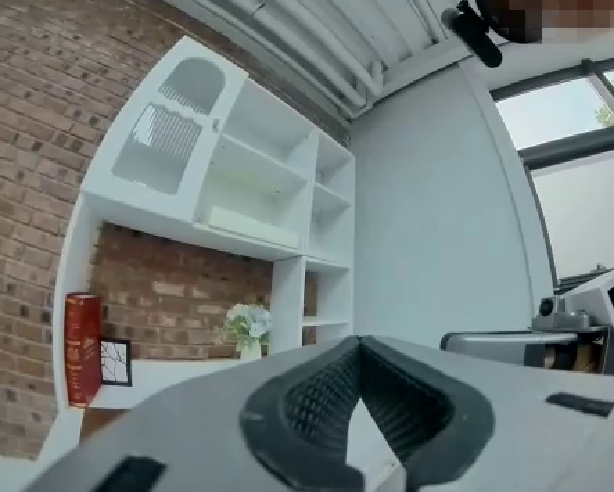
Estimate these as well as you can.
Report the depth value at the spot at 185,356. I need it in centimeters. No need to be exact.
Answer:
approximately 75 centimeters
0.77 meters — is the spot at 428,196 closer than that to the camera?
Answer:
no
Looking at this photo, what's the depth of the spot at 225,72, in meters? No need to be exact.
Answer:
approximately 0.65 meters
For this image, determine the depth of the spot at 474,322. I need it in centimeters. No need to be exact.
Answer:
approximately 74 centimeters
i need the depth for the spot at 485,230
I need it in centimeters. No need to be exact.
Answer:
approximately 78 centimeters
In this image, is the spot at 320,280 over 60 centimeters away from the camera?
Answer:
yes
